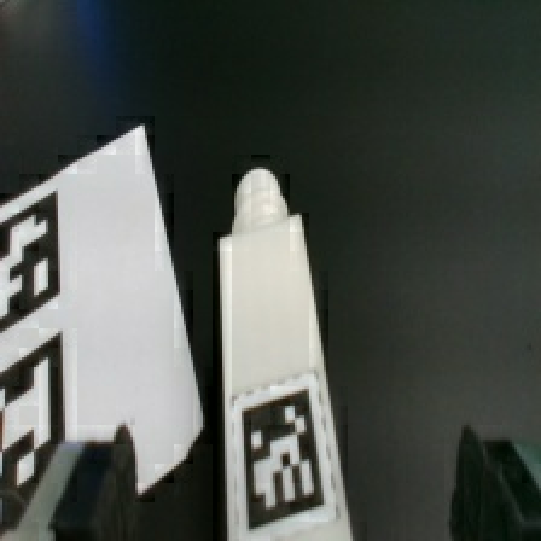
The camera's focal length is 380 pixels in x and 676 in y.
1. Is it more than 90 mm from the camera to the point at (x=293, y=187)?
yes
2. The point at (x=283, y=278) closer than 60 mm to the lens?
no
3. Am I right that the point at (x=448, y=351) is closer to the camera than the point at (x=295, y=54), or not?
yes
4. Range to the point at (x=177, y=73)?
245 mm
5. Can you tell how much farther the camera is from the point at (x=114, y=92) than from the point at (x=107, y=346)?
81 mm
